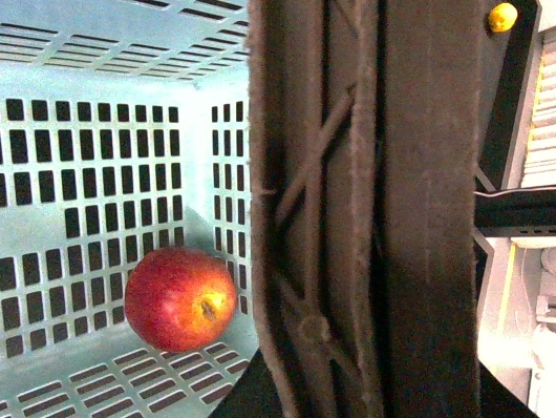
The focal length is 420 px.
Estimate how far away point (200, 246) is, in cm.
34.6
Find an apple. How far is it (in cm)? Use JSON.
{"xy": [179, 291], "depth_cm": 27.9}
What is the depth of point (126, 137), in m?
0.303
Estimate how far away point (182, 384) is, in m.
0.270
